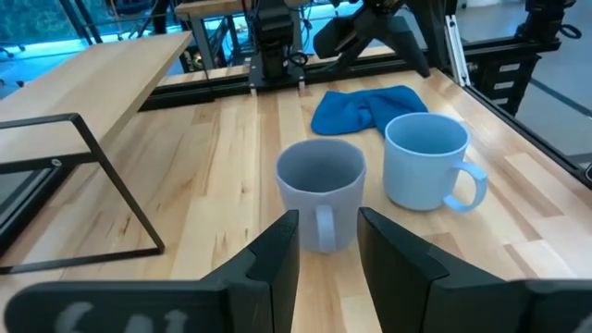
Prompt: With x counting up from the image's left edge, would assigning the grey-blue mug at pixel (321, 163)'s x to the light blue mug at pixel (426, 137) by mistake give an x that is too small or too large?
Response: too small

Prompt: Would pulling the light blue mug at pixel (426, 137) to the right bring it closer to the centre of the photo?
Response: no

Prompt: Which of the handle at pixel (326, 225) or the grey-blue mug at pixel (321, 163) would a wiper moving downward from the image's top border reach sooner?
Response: the grey-blue mug

